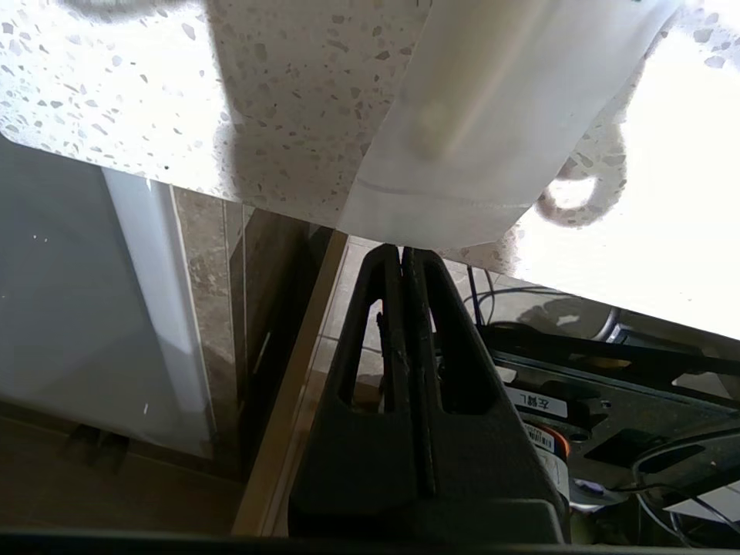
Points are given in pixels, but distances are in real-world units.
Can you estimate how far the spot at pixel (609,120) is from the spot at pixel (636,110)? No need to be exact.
Taking depth into account, the spot at pixel (636,110) and the spot at pixel (609,120) are 7 millimeters apart.
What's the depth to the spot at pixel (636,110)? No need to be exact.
The camera depth at the spot at pixel (636,110) is 138 millimeters.
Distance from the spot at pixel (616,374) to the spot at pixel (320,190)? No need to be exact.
Straight-line distance, the spot at pixel (320,190) to the spot at pixel (616,374): 204 millimeters.
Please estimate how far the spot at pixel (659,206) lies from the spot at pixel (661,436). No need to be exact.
The spot at pixel (659,206) and the spot at pixel (661,436) are 216 millimeters apart.
